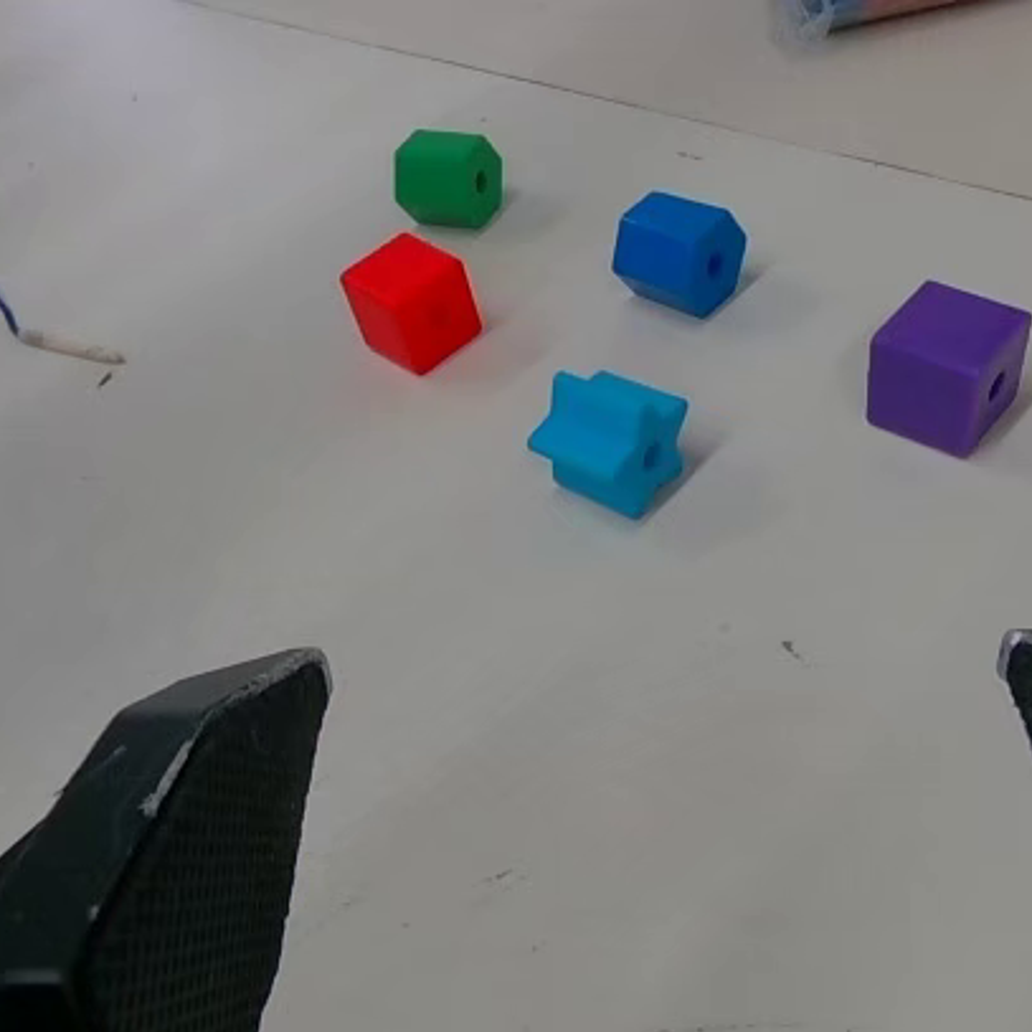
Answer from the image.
(1) To slide the green block seen at (447, 171) until it touches the light blue block seen at (609, 432), which way, right or left, must the green block seen at (447, 171) be pushed as seen in the image?
Solution: right
(2) If the robot exchanged the positions of the dark blue block seen at (683, 247) and the green block seen at (447, 171), would the dark blue block seen at (683, 247) appear on the right or left of the green block seen at (447, 171)?
Solution: left
(3) If this photo were printed on thin paper and held up to a light, would the purple block seen at (947, 356) look to the right or left of the light blue block seen at (609, 432) when seen from the front?
Solution: right
(4) If you kept only the pixel columns with index above width / 2, would the purple block seen at (947, 356) still be visible?
Solution: yes
(5) Which direction, right or left in the image, do you nudge the red block seen at (412, 303) to move it farther from the dark blue block seen at (683, 247)?
Solution: left
